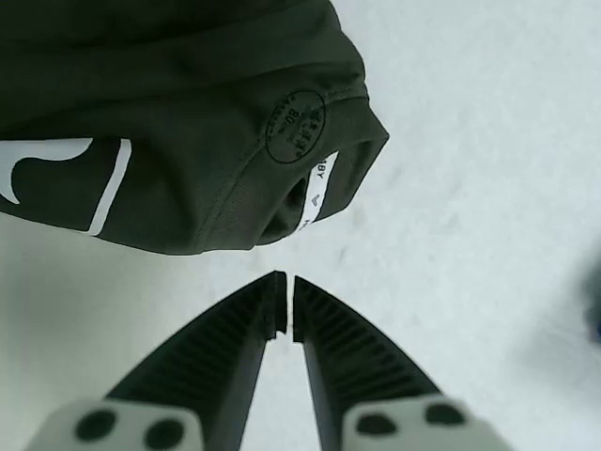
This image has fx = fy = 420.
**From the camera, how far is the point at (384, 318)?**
Approx. 8.4 inches.

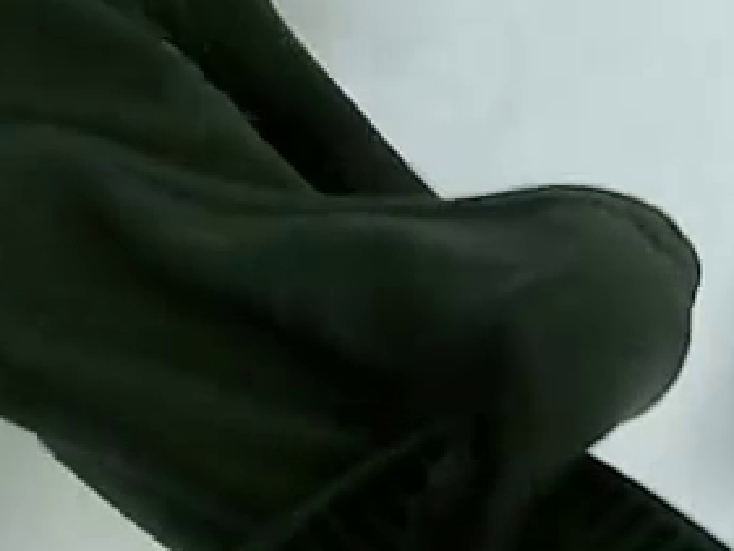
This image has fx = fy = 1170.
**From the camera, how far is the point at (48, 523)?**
Approx. 11.3 inches.

